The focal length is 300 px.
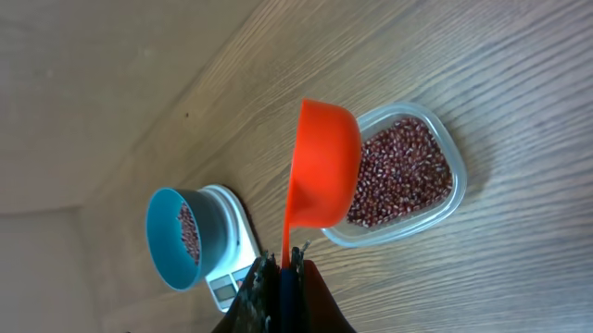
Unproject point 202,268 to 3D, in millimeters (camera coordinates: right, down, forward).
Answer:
(-135, 153, 441)

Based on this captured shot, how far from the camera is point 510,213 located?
28.7 cm

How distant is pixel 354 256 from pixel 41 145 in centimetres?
66.4

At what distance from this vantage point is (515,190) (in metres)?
0.283

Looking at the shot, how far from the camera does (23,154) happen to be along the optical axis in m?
0.626

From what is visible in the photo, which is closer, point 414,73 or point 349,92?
point 414,73

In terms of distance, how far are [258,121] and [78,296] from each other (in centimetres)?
97.6

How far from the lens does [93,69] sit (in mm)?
476

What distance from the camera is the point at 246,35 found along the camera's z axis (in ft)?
1.625

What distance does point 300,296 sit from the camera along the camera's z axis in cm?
7.0

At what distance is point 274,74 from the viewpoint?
46.2cm

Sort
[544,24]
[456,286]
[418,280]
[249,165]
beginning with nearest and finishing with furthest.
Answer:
[544,24] < [456,286] < [418,280] < [249,165]

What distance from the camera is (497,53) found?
287 mm

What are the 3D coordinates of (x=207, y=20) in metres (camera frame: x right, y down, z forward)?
(-0.136, -0.226, 0.466)

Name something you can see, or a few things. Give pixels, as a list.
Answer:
- red-orange scoop [324,161]

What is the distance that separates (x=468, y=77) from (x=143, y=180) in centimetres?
72.1

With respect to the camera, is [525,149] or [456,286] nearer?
[525,149]

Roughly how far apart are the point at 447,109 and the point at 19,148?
77.1 cm
